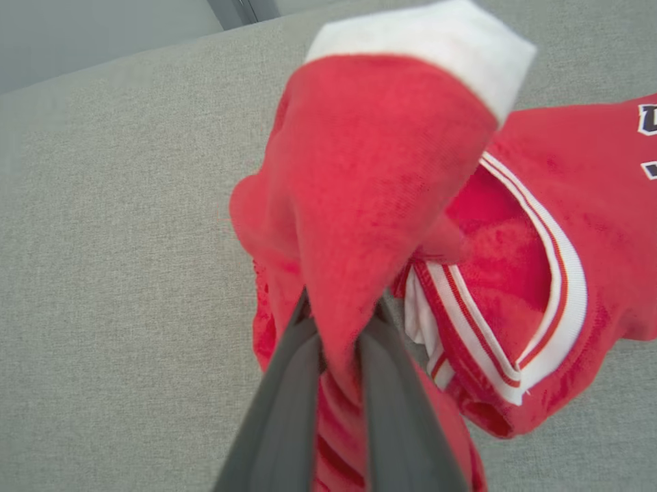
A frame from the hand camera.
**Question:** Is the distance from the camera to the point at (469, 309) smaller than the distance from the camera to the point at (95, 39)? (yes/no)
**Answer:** Yes

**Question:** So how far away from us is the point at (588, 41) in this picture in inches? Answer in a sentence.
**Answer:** The point at (588, 41) has a depth from the camera of 9.9 inches.

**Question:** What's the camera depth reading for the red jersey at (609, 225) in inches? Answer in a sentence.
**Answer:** From the viewpoint of this photo, the red jersey at (609, 225) is 7.2 inches away.

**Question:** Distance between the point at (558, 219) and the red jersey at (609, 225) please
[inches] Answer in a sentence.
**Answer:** The Euclidean distance from the point at (558, 219) to the red jersey at (609, 225) measures 1.1 inches.

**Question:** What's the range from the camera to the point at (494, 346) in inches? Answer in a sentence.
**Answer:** The depth of the point at (494, 346) is 6.4 inches.

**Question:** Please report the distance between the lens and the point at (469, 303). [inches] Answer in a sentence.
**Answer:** The depth at the point at (469, 303) is 6.8 inches.

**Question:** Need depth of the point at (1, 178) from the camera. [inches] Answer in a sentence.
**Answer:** From the lens, the point at (1, 178) is about 12.3 inches away.

